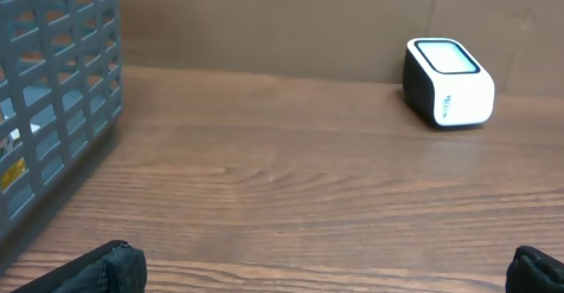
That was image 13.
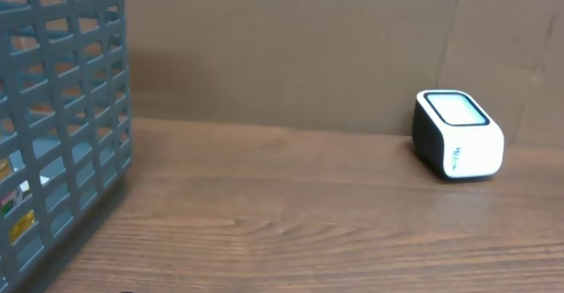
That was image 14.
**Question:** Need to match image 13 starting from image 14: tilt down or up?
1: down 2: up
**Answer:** 1

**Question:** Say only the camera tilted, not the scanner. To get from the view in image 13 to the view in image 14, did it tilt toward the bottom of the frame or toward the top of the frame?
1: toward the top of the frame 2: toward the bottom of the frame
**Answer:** 1

